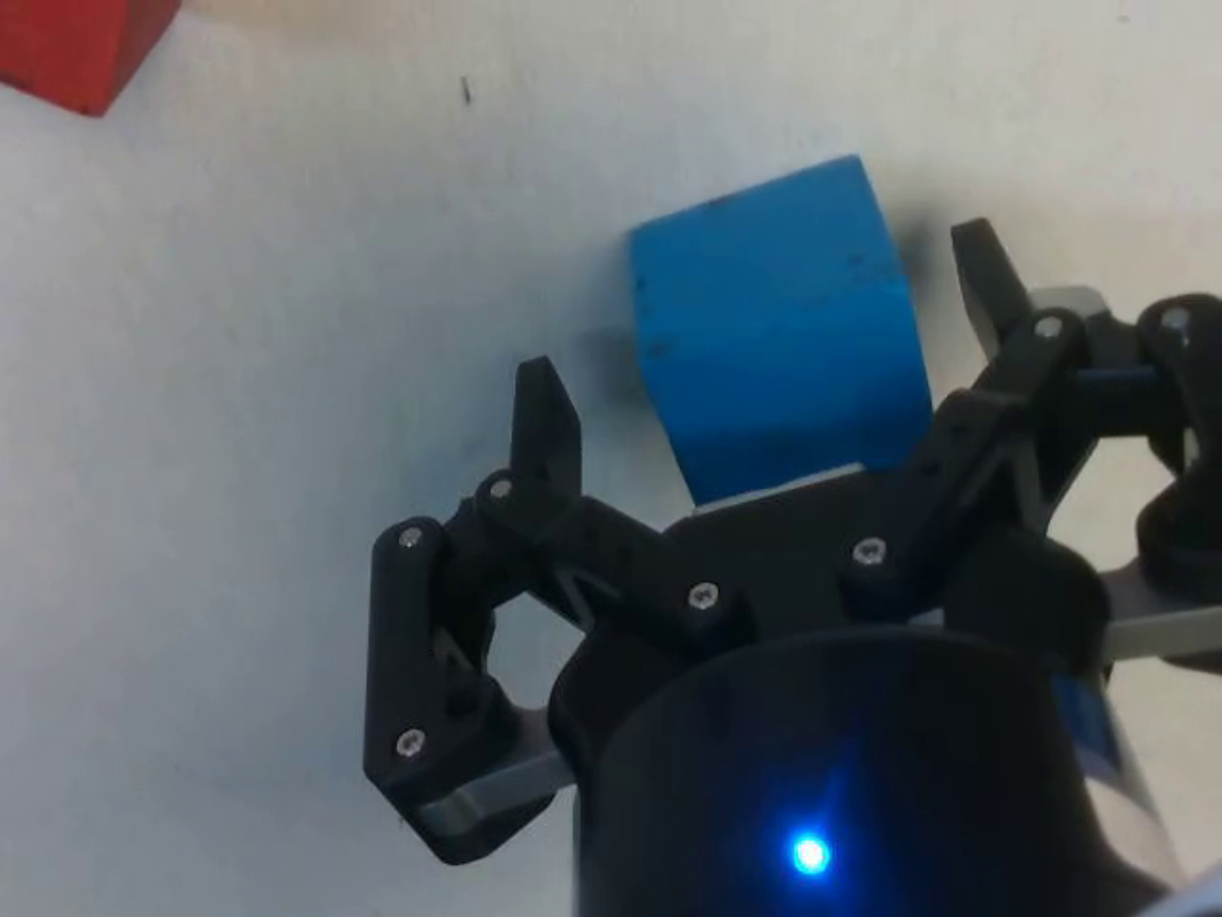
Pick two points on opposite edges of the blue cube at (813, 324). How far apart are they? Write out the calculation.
Actual size ~ 4.9 cm
Edges: (642, 367), (912, 300)
Size in pixels = sqrt((912 - 642)**2 + (367 - 300)**2) = 278 px
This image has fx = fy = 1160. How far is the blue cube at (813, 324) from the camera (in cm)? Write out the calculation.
Distance = focal length * actual size / size in pixels = 1160 * 4.9 / 278 = 20.4 cm
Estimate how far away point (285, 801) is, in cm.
38.6
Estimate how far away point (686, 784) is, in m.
0.12
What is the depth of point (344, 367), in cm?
27.2
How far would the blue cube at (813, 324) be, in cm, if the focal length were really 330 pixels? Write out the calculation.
Distance = focal length * actual size / size in pixels = 330 * 4.9 / 278 = 5.8 cm
